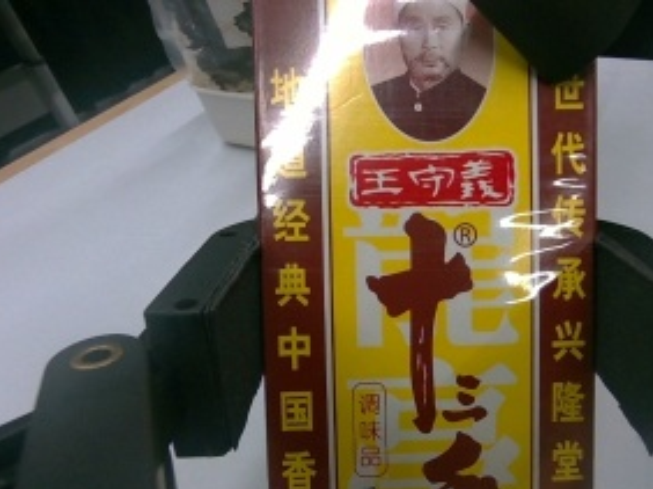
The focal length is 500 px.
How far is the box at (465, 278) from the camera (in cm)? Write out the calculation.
Physical span ≈ 5.3 cm
Endpoints: (265, 278), (591, 278)
Span in the image = 591 − 265 = 326 px
Distance from the camera = focal length × physical span / span in the image = 500 × 5.3 / 326 = 8.1 cm
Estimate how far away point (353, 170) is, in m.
0.081
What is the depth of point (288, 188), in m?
0.081
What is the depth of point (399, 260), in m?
0.082
